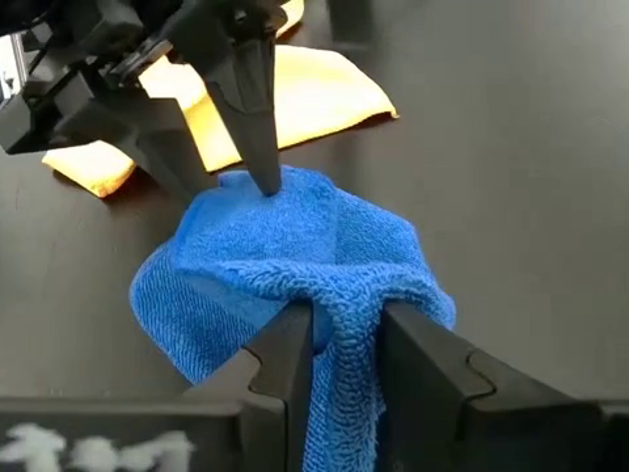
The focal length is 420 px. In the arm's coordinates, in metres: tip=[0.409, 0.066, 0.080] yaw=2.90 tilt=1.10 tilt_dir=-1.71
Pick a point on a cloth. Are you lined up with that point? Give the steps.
Cloth: at (326, 93)
Where the gripper would land if lowered vertically: (340, 310)
Gap right in the picture ≈ -0.005 m
Gap up in the picture ≈ 0.238 m
Picture right, in the arm's axes = (cos(yaw), sin(yaw)) = (cos(2.90), sin(2.90)) = (-0.971, 0.239)
Picture up, in the arm's axes = (-sin(yaw), cos(yaw)) = (-0.239, -0.971)
Move = gap right × picture right + gap up × picture up = -0.005 × (-0.971, 0.239) + 0.238 × (-0.239, -0.971) = (-0.052, -0.232) m
Goal = tip + move = (0.409, 0.066) + (-0.052, -0.232) = (0.357, -0.166) m
Distance to move = √((-0.052)² + (-0.232)²) = 0.238 m
Lined up (within 0.02 m)? 0.238 ≥ 0.02, so no
